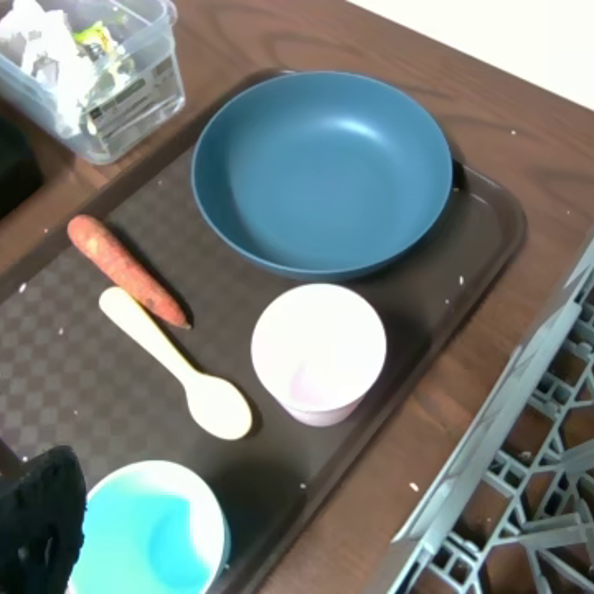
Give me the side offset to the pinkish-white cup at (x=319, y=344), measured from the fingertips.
Left by 0.7 cm.
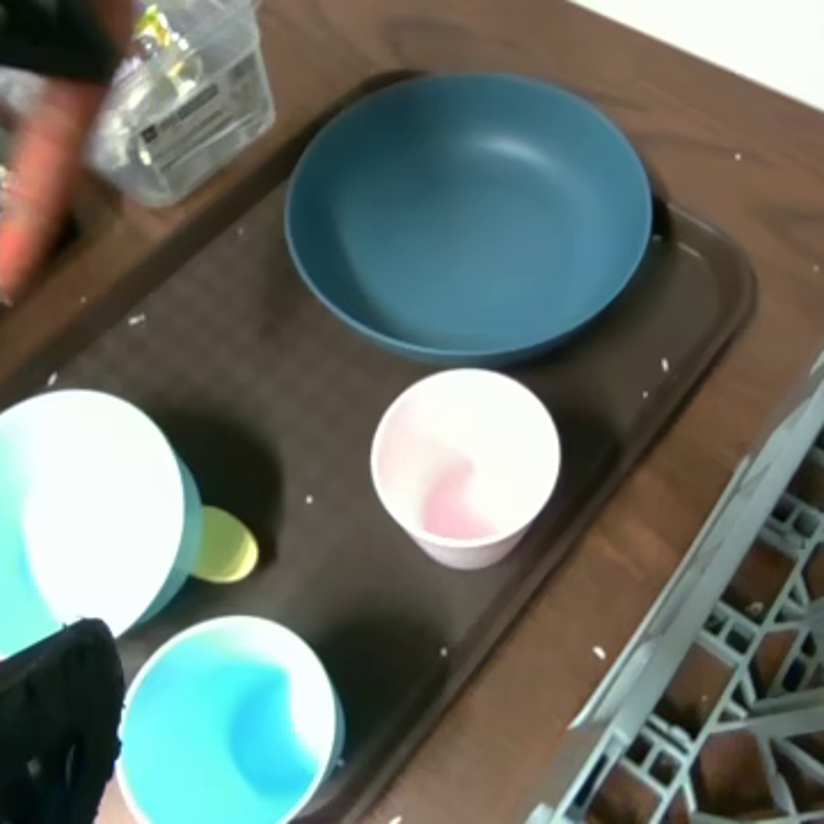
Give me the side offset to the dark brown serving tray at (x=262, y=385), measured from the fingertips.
Left by 11.8 cm.
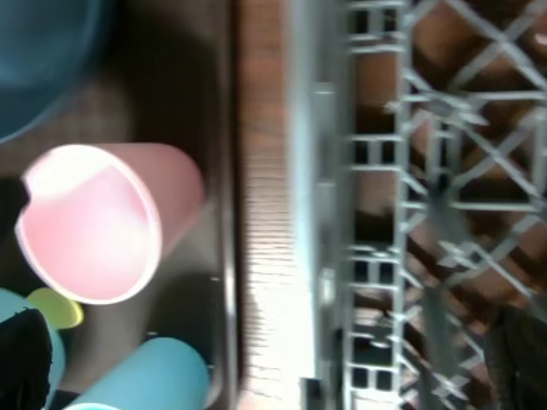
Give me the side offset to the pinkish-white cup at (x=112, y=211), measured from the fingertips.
Left by 8.6 cm.
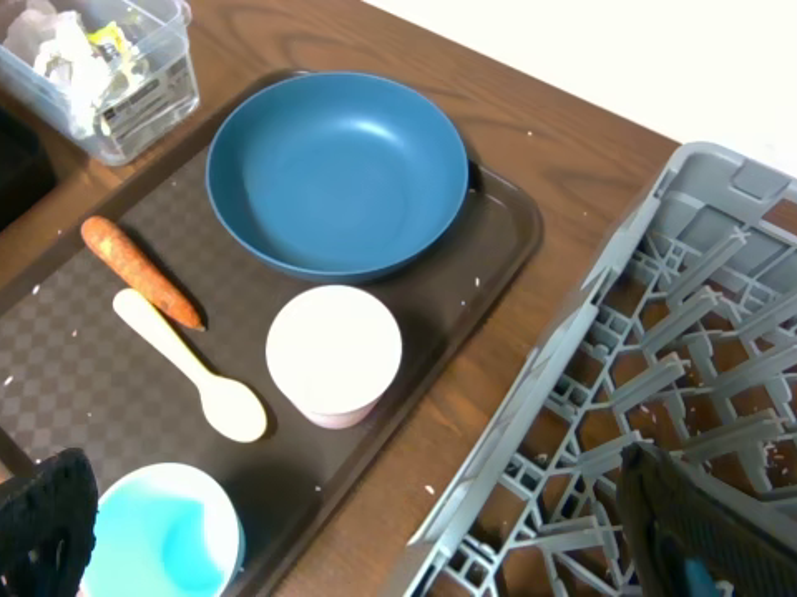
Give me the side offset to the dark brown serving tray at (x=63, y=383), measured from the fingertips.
Left by 20.2 cm.
